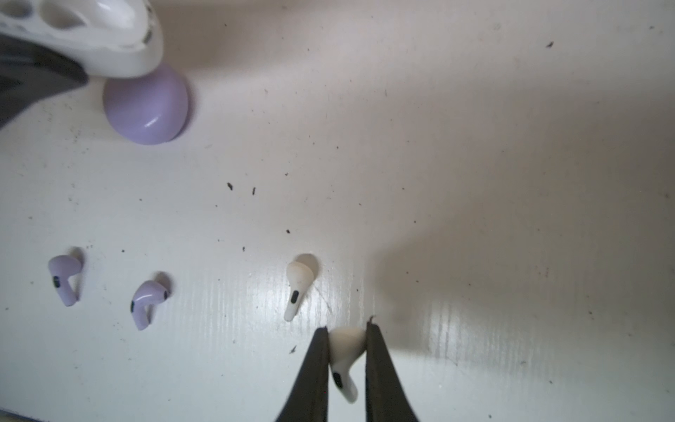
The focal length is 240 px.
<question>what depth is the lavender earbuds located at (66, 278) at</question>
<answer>0.153 m</answer>
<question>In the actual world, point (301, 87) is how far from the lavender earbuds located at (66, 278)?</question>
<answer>0.190 m</answer>
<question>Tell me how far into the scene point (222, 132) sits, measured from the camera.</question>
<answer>0.146 m</answer>
